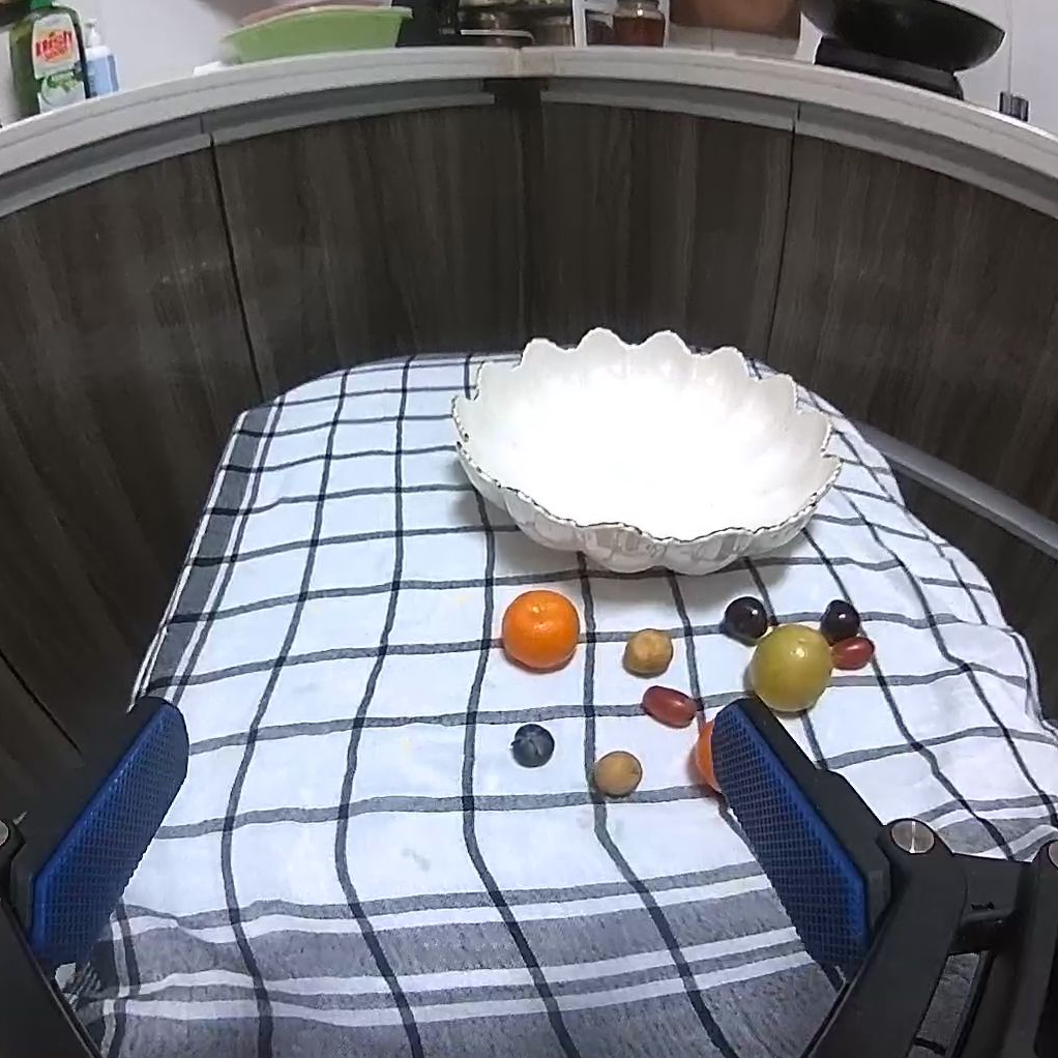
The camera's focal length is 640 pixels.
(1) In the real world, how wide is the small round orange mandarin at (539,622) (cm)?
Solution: 4.3 centimeters
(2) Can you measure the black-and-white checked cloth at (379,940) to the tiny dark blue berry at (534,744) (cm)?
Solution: 12.2 centimeters
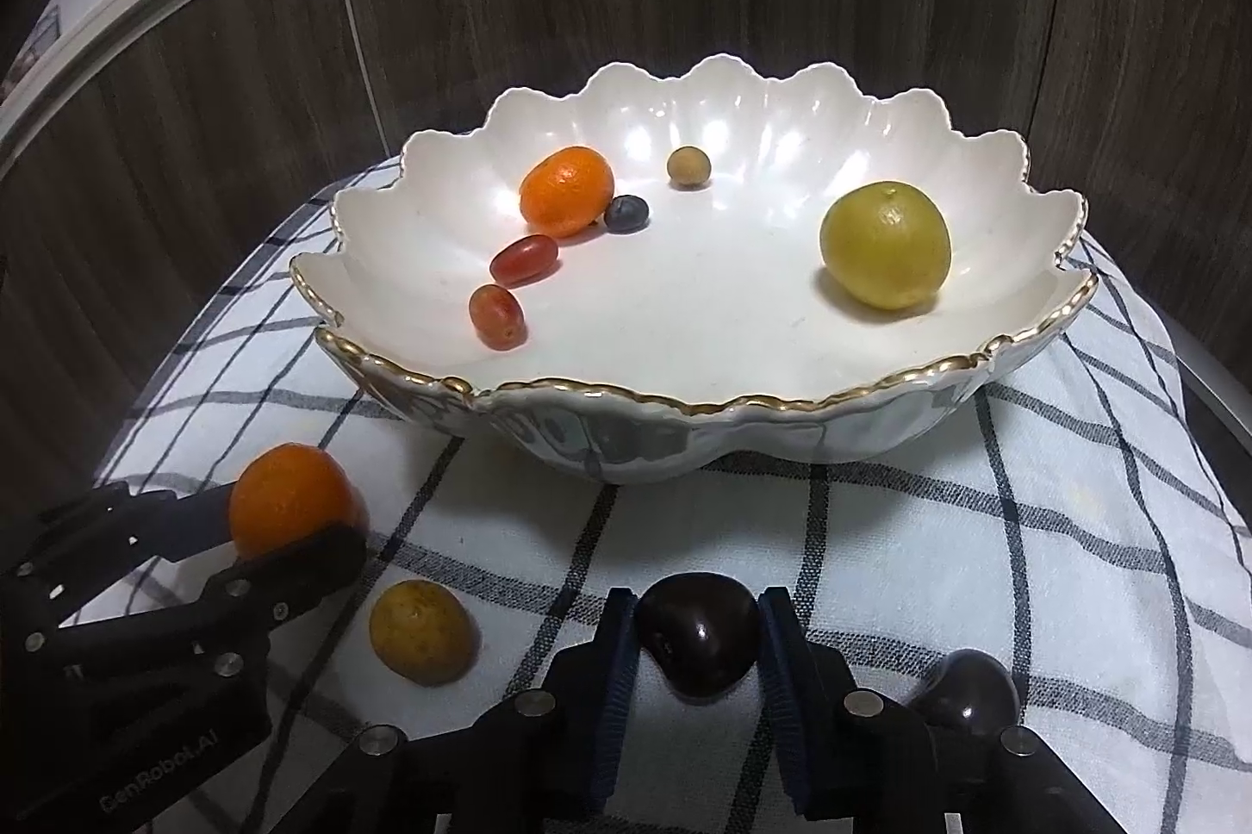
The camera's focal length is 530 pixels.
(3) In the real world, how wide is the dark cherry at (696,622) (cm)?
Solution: 2.5 centimeters
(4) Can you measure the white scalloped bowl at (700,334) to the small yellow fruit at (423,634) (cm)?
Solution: 13.0 centimeters
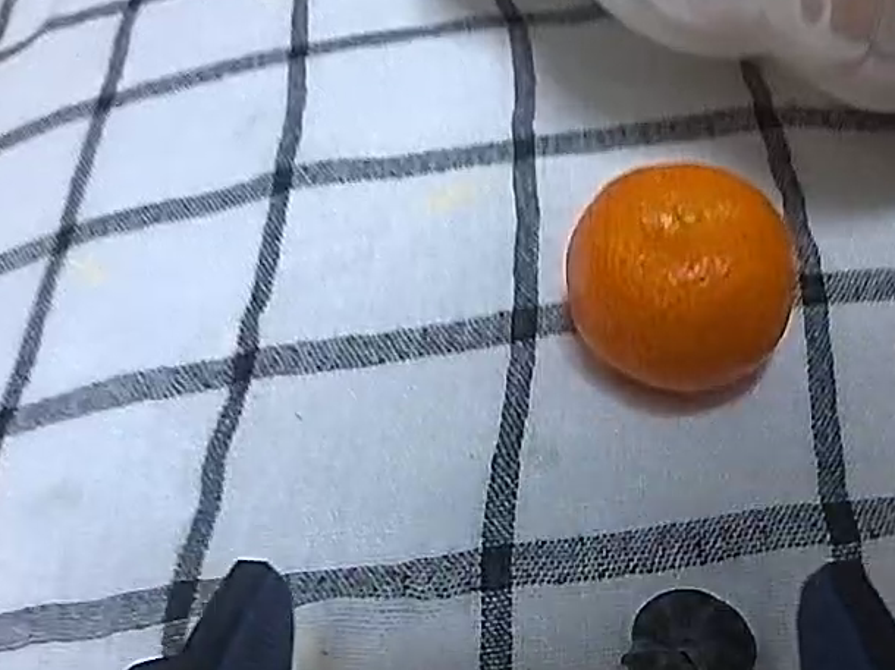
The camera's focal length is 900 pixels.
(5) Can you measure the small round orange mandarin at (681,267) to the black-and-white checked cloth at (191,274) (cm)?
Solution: 11.6 centimeters
